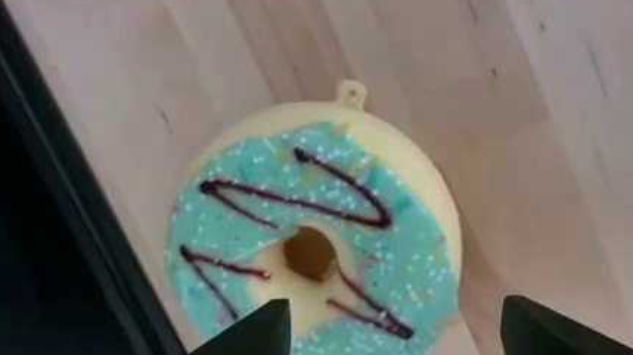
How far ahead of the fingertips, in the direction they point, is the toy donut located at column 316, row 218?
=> ~17 mm
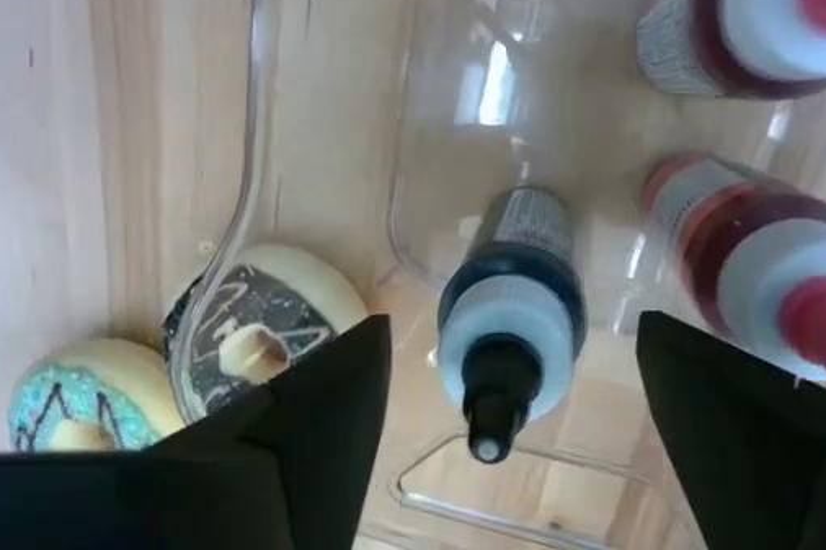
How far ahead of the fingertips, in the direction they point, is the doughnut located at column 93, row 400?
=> ~81 mm
